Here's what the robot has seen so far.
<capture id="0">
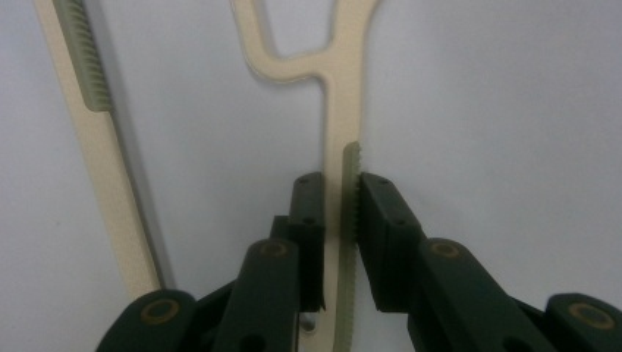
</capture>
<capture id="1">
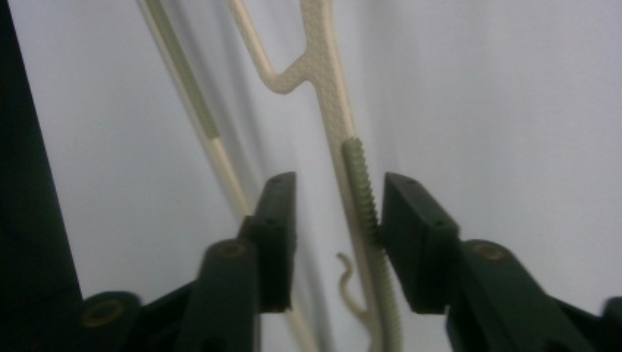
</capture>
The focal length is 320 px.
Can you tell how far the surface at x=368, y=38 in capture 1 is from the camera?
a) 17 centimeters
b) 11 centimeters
a
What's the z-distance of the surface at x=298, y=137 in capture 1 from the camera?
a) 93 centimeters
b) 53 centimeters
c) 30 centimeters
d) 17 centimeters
d
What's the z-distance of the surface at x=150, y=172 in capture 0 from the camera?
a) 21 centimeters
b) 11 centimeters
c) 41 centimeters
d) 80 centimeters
b
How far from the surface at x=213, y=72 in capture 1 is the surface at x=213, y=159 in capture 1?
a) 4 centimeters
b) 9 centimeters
a
